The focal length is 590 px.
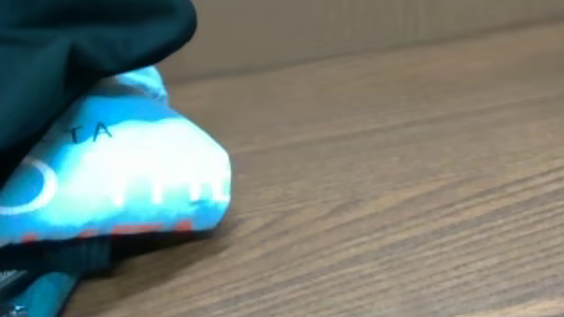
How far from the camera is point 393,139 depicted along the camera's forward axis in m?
0.470

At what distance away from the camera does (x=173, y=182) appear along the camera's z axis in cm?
34.4

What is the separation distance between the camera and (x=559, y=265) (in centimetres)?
33.1

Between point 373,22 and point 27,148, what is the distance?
41.3cm

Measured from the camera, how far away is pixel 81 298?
1.192 ft

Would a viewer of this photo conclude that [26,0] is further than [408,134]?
No

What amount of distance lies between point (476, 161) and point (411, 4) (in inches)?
9.43

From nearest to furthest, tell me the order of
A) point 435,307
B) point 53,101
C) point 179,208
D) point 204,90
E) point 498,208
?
point 53,101 → point 435,307 → point 179,208 → point 498,208 → point 204,90

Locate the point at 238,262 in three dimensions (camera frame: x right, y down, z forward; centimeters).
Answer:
(-2.6, 6.4, 37.2)

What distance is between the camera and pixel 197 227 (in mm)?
367

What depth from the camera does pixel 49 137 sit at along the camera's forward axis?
32.6 centimetres

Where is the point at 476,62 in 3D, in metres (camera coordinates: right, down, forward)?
(0.195, -0.097, 0.572)

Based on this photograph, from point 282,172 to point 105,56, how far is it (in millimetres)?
170

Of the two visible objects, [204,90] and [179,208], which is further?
[204,90]

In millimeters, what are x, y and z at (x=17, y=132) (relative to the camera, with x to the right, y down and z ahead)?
(-120, -12, 274)

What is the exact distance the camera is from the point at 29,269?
1.082 feet

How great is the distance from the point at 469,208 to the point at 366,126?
133 mm

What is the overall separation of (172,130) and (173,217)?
0.054m

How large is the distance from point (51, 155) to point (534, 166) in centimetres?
31.9

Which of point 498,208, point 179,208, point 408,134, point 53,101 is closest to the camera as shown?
point 53,101

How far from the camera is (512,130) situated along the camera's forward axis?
0.459 meters

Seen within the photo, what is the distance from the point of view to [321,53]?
0.622 metres

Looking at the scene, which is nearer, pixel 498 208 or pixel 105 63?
pixel 105 63
